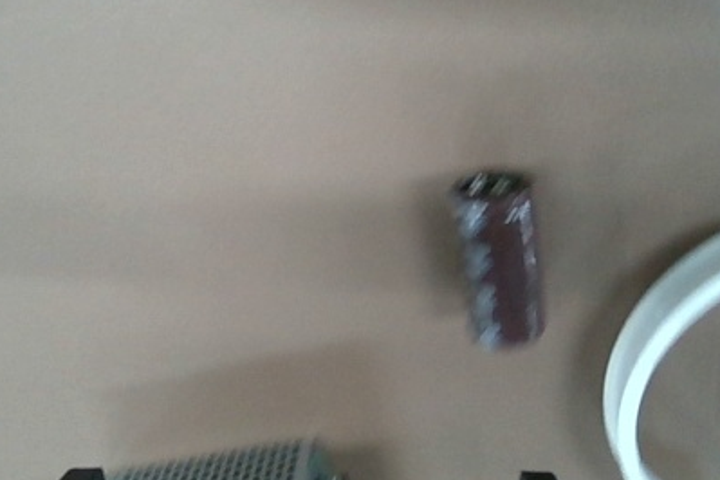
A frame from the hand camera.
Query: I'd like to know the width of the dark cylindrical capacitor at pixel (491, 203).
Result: 27 millimeters
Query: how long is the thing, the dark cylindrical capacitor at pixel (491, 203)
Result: 66 millimeters
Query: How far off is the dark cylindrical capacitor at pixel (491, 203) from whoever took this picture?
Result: 246 millimeters
